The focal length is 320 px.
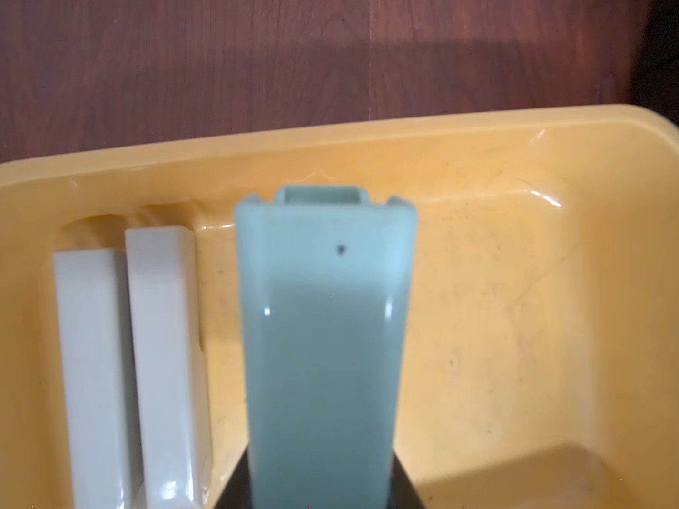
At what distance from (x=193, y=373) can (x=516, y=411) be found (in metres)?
0.212

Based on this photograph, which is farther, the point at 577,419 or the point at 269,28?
the point at 577,419

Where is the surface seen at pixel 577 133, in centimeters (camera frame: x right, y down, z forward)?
(11.8, -5.6, 16.4)

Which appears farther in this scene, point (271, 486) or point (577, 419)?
point (577, 419)

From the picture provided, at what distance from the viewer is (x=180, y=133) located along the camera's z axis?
0.631 feet

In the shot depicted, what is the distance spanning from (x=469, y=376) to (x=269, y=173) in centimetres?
17.9

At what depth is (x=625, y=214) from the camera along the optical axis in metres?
0.203

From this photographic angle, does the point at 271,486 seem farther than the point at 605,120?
No

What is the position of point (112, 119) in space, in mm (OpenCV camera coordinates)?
(-139, -78, 187)

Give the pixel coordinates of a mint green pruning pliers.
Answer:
[324,333]

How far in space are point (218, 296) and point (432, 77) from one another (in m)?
0.196

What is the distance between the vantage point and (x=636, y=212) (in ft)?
0.643

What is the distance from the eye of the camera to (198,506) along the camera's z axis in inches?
6.44

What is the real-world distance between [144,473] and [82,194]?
132mm

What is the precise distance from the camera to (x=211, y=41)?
197 millimetres

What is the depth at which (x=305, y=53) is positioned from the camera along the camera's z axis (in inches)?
8.09

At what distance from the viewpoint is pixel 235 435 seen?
0.646 ft

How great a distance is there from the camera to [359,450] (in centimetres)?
6.1
